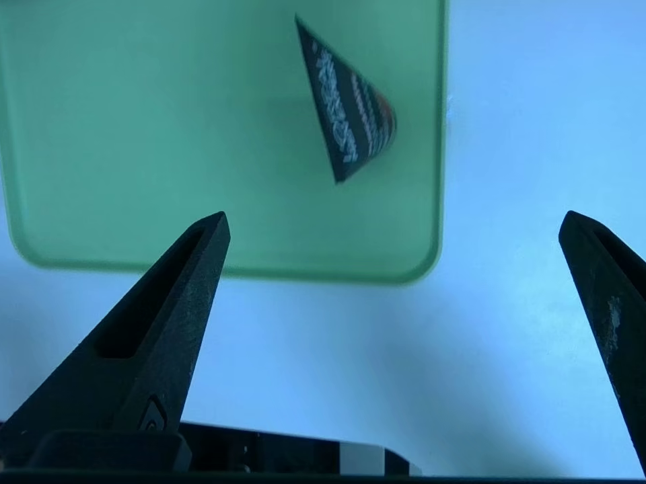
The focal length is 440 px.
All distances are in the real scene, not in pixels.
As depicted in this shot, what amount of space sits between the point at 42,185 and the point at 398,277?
1.074 feet

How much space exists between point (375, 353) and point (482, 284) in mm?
101

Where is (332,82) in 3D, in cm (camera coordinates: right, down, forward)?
(0.5, -7.9, 21.7)

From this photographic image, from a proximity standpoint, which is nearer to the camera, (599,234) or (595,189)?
(599,234)

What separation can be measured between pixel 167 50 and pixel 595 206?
345 mm

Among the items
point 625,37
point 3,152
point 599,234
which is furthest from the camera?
point 3,152

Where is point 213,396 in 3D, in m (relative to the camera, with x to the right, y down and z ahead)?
(-0.097, 0.139, 0.398)

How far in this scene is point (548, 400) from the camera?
31.8 cm

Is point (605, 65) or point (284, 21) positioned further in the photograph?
point (284, 21)

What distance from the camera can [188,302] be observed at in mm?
93

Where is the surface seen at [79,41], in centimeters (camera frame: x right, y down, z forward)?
(-20.0, -16.6, 37.6)

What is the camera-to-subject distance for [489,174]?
306 mm

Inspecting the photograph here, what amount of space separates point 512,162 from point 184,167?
25.7 centimetres

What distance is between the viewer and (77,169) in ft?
1.30

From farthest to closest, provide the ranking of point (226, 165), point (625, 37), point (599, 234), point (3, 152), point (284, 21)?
point (3, 152), point (226, 165), point (284, 21), point (625, 37), point (599, 234)

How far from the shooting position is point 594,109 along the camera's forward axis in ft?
0.92

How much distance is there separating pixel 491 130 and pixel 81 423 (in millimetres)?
302

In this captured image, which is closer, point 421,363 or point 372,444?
point 421,363

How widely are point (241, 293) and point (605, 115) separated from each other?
11.96 inches

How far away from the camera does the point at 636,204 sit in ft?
0.93

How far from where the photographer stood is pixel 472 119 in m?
0.30

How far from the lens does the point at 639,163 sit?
0.28m

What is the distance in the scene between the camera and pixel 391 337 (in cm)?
34.5
